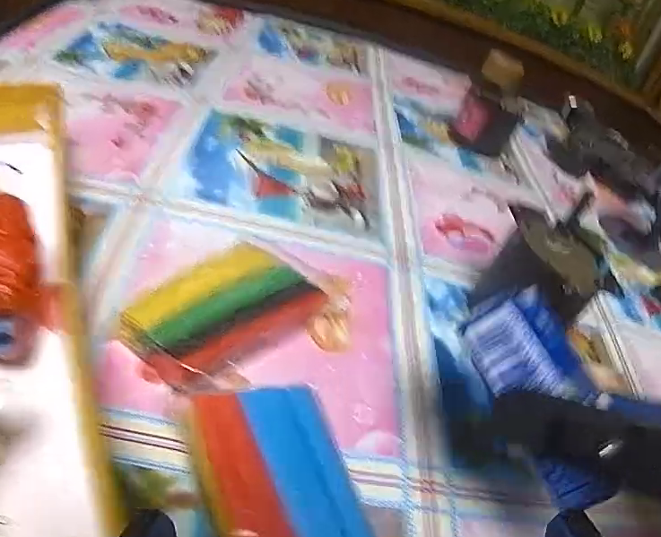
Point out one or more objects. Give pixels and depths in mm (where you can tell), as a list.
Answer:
- blue tissue pack (513, 341): 189 mm
- yellow tray (56, 193)

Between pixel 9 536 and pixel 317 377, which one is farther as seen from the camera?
pixel 317 377

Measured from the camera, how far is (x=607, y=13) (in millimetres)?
1277

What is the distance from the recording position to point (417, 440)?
0.721ft

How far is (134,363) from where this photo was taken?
209 millimetres

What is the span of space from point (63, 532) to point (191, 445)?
5.2 cm

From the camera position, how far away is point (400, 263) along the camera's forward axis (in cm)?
31.3

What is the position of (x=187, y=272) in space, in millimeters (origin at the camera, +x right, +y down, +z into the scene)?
(-61, 1, 233)

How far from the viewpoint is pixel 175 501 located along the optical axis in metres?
0.17

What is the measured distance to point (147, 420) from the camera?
0.19 meters

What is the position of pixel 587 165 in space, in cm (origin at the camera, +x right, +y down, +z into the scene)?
(26.6, -11.7, 53.2)

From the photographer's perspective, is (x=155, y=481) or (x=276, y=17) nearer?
(x=155, y=481)

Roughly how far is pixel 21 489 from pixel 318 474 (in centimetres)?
10.1

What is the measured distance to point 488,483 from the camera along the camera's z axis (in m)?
0.21

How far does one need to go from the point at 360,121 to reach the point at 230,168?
156mm

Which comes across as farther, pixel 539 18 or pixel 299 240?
pixel 539 18

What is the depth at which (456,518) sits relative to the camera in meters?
0.20

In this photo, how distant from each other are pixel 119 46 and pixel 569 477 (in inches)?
19.03
